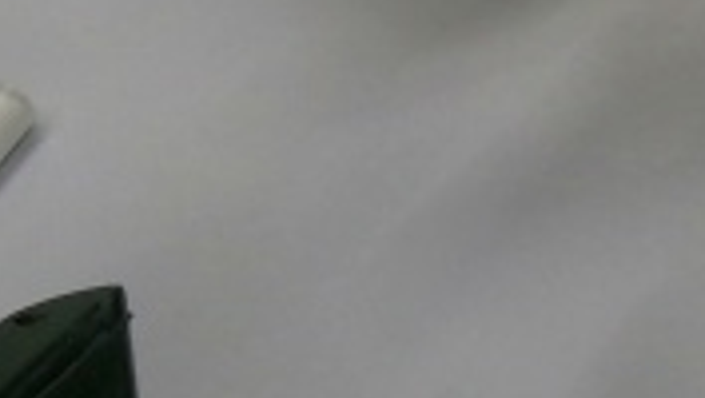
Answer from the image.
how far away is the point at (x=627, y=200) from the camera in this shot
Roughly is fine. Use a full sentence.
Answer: The camera sees the point at (x=627, y=200) at a depth of 7 in.
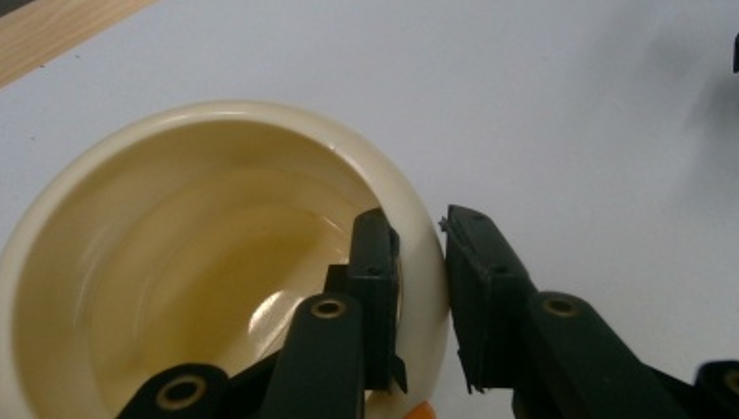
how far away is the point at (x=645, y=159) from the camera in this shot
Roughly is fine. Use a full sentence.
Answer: The camera sees the point at (x=645, y=159) at a depth of 9 in.
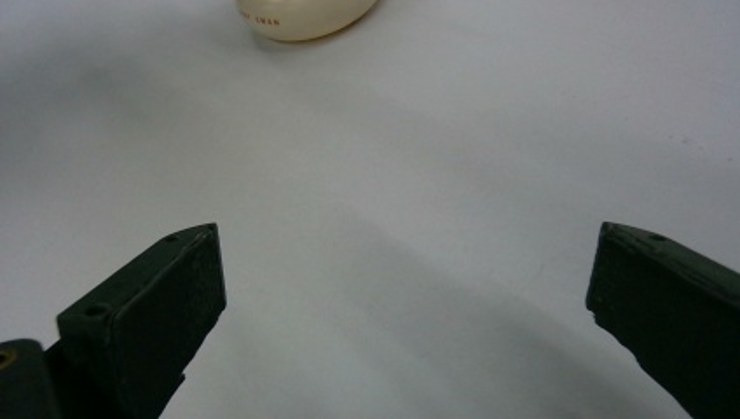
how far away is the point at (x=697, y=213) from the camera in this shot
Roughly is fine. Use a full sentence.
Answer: The camera sees the point at (x=697, y=213) at a depth of 5 in.
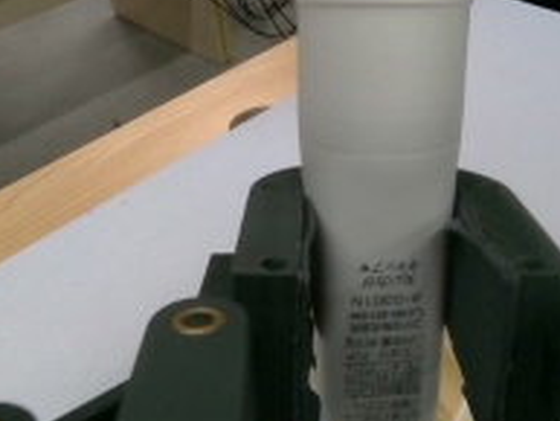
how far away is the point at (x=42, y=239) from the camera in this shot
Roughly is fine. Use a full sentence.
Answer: The camera sees the point at (x=42, y=239) at a depth of 15 in.
